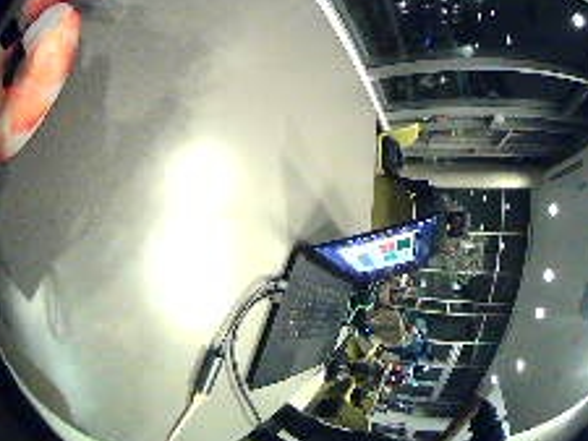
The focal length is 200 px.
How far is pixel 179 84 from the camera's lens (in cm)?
14.5

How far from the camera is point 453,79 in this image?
2.082 meters

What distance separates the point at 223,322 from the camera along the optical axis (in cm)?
22.9

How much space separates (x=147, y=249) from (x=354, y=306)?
0.621m

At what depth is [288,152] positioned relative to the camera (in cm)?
29.5

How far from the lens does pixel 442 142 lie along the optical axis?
2.755m

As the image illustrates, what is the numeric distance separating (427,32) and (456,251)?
459.4cm

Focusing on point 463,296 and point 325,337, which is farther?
point 463,296

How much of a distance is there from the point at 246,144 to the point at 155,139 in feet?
0.359

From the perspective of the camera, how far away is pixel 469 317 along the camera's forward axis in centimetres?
347.0

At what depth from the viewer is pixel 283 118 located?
0.271m

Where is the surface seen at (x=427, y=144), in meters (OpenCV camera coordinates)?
(2.469, -1.340, 2.941)

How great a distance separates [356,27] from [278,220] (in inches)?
94.78

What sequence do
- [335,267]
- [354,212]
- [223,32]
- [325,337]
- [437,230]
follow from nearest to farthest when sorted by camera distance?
[223,32], [437,230], [335,267], [325,337], [354,212]

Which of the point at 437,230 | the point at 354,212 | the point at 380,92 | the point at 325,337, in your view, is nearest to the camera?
the point at 437,230

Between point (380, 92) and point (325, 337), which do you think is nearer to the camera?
point (325, 337)

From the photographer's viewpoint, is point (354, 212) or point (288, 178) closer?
point (288, 178)

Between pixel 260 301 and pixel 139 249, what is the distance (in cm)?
17.9

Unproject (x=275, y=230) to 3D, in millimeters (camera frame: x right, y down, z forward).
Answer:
(-27, 16, 293)

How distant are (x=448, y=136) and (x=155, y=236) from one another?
4043 millimetres

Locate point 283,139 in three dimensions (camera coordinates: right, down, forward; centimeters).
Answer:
(-1.7, -12.1, 28.0)

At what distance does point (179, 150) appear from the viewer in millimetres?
164

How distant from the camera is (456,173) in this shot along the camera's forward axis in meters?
3.183
